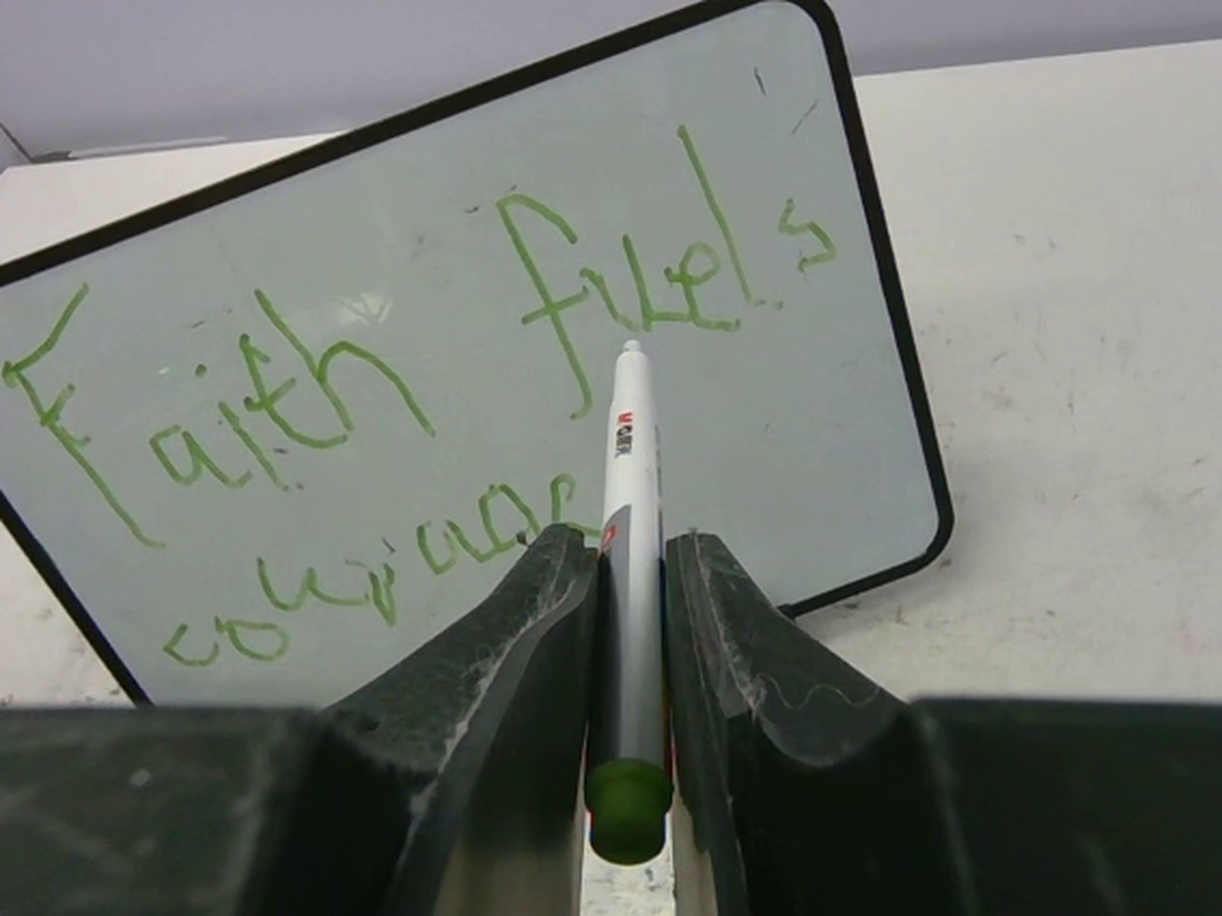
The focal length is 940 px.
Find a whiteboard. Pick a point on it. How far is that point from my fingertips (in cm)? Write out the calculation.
Where the fingertips would meet: pixel (629, 545), depth ≈ 14.9 cm
Whiteboard: pixel (264, 395), depth ≈ 29.7 cm
Ahead = object depth − fingertip depth = 29.7 − 14.9 = 14.8 cm
Right of the fingertips ≈ -11.9 cm
Down from the fingertips ≈ -2.9 cm
Distance = √(ahead² + right² + down²) = √(14.8² + (-11.9)² + (-2.9)²) = 19.2 cm
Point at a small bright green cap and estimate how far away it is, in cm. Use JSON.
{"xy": [626, 783], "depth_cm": 9.2}
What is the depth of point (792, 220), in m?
0.295
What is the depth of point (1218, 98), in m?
0.508
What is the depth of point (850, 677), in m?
0.084
